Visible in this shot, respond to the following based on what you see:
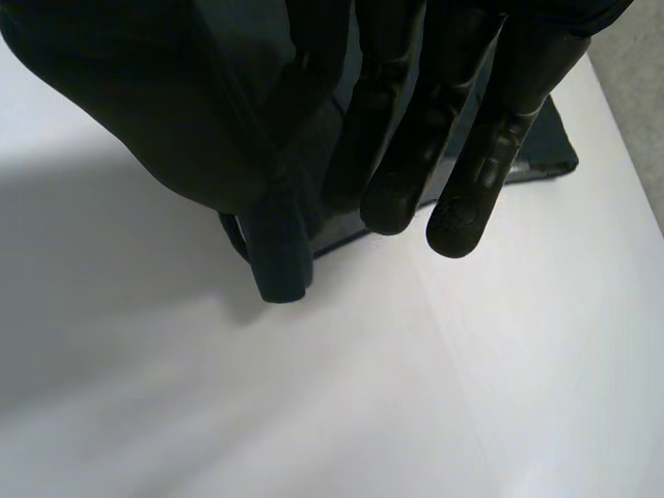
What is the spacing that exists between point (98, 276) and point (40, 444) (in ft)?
0.18

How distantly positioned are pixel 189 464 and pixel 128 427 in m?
0.03

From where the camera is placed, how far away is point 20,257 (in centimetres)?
13.3

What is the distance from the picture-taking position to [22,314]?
0.13m

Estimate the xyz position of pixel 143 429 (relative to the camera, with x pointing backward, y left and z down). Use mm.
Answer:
(-143, 65, 65)

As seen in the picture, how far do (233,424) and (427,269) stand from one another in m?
0.15

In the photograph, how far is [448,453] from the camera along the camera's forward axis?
22.8 cm

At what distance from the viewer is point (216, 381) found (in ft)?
0.53

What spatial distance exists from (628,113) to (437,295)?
0.54 m

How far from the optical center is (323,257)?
8.16 inches

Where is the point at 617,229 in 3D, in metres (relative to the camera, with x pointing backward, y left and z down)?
(-0.477, -0.341, -0.019)

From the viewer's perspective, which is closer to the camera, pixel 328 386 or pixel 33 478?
pixel 33 478

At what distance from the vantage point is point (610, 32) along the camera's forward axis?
580 millimetres

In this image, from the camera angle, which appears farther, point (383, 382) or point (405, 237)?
point (405, 237)

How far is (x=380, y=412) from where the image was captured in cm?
20.6

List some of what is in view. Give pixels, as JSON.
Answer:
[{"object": "shorts", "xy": [278, 260]}]

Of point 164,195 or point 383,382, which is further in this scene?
point 383,382

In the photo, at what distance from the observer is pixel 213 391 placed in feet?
0.53
